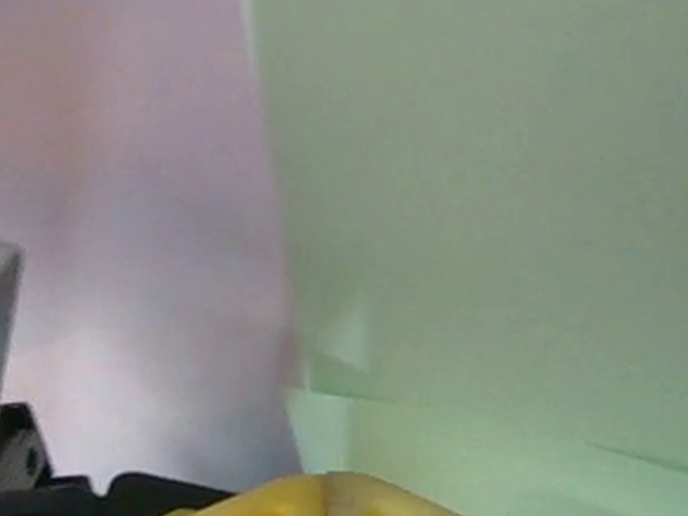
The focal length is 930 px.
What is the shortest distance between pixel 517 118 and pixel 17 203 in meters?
0.21

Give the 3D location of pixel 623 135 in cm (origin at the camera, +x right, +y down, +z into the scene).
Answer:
(3.6, -1.6, 12.1)

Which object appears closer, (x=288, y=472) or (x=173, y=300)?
(x=288, y=472)

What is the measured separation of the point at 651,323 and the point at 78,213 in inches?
7.04

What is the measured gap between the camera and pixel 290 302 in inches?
7.38

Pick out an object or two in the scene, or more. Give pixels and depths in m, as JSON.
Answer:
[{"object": "paper", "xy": [533, 97], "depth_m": 0.130}]

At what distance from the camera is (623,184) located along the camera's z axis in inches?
4.83

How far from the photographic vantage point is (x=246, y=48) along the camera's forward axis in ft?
0.59

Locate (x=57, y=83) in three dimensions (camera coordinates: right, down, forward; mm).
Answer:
(-80, -49, 253)

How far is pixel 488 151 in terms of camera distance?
5.46 inches

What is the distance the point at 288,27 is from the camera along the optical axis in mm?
169

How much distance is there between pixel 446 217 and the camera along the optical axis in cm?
14.9

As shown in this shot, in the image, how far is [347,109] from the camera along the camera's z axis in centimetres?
16.1

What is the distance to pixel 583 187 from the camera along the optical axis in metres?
0.13

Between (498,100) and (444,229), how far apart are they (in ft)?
0.08

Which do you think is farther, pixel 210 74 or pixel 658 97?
pixel 210 74

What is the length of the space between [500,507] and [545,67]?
0.07m
